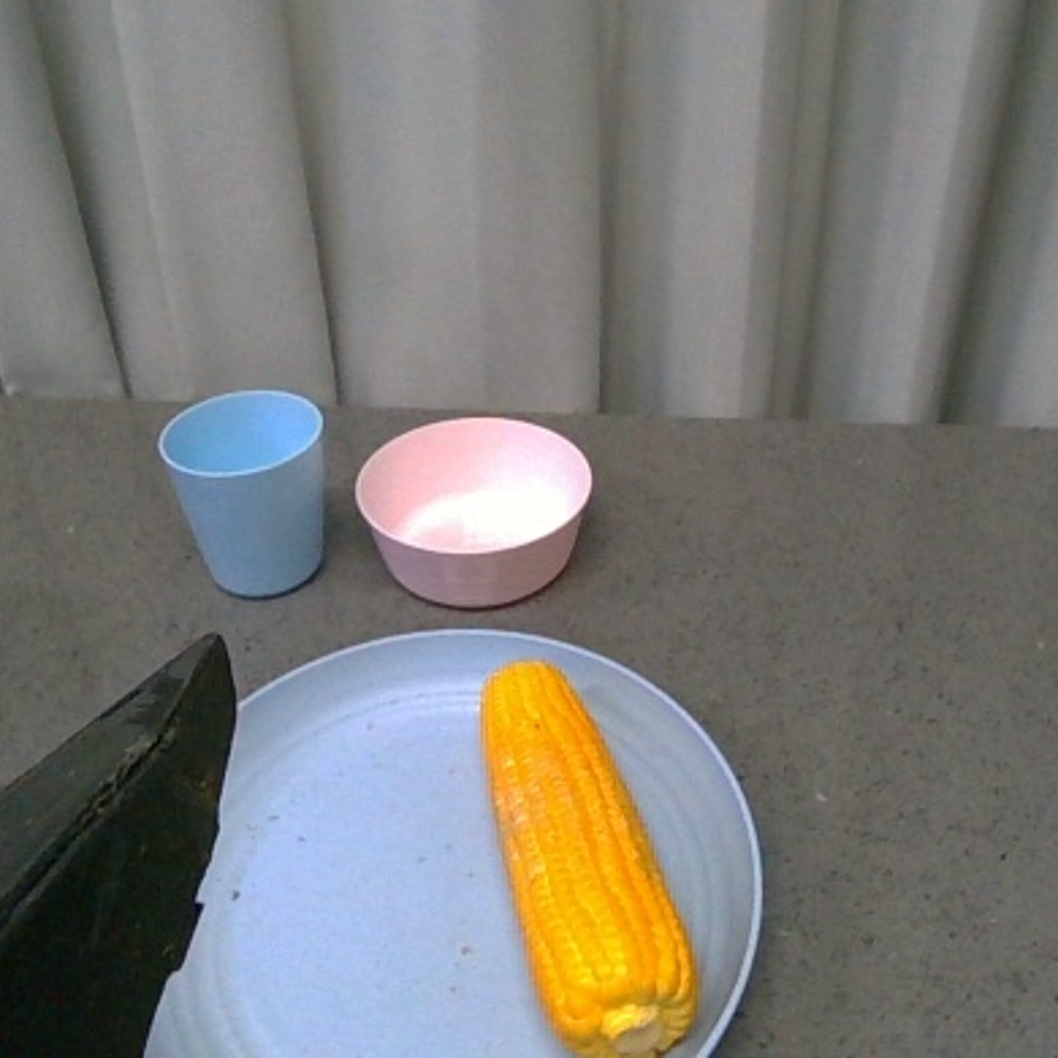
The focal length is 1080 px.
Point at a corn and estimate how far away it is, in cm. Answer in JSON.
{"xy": [606, 937], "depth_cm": 32.7}
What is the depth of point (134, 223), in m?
0.659
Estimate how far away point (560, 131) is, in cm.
61.2
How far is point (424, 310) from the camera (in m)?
0.672
